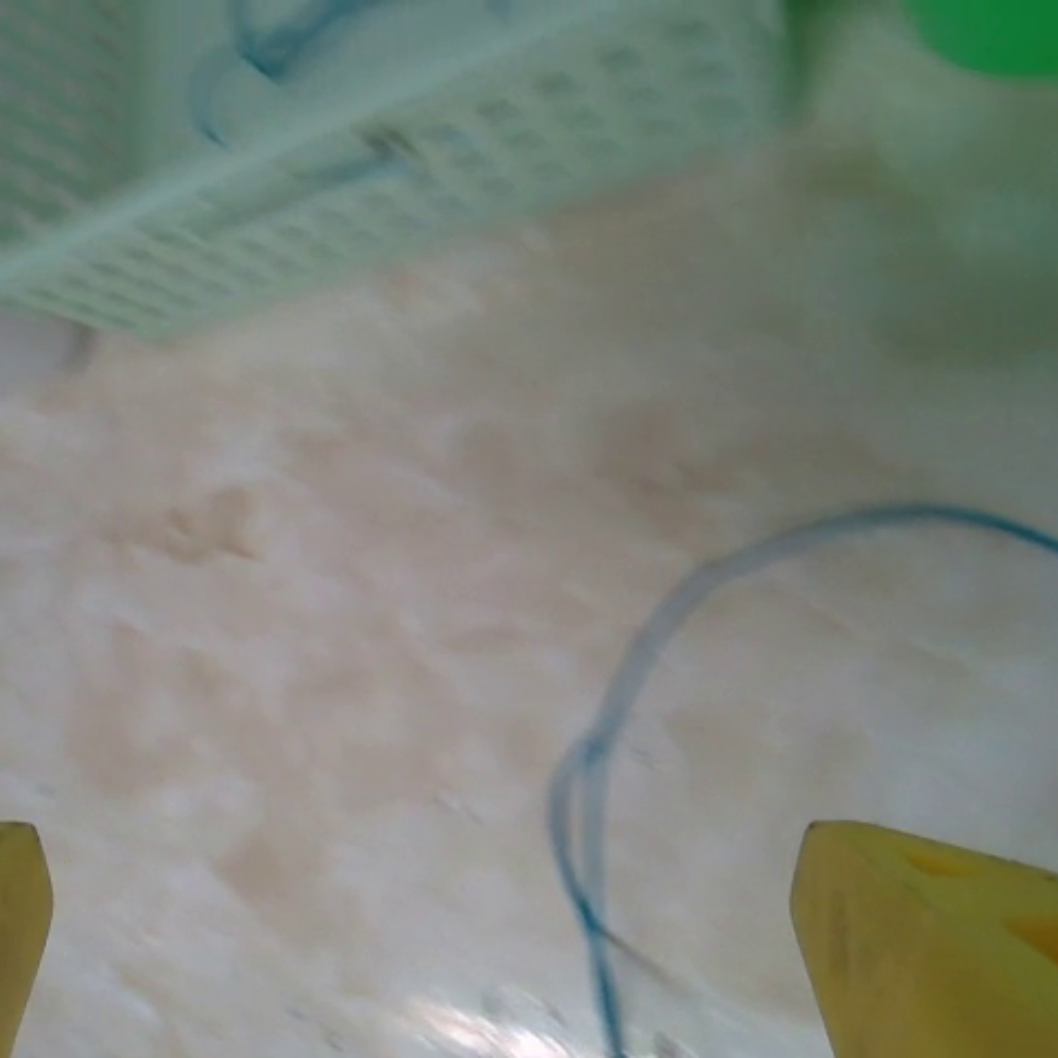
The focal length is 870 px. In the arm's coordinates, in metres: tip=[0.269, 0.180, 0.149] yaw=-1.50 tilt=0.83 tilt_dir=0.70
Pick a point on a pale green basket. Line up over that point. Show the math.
Pale green basket: pixel (452, 115)
Going straight down, the gripper lands at: (727, 775)
Error right in the picture ≈ -0.034 m
Error up in the picture ≈ 0.146 m
Picture right, in the arm's axes = (cos(yaw), sin(yaw)) = (cos(-1.50), sin(-1.50)) = (0.071, -0.997)
Picture up, in the arm's axes = (-sin(yaw), cos(yaw)) = (0.997, 0.071)
Move = error right · picture right + error up · picture up = -0.034 · (0.071, -0.997) + 0.146 · (0.997, 0.071) = (0.143, 0.044) m
New position = tip + move = (0.269, 0.180) + (0.143, 0.044) = (0.412, 0.224) m
Distance to move = √(0.143² + 0.044²) = 0.150 m
Lined up before moving (within 0.02 m)? 0.150 ≥ 0.02, so no
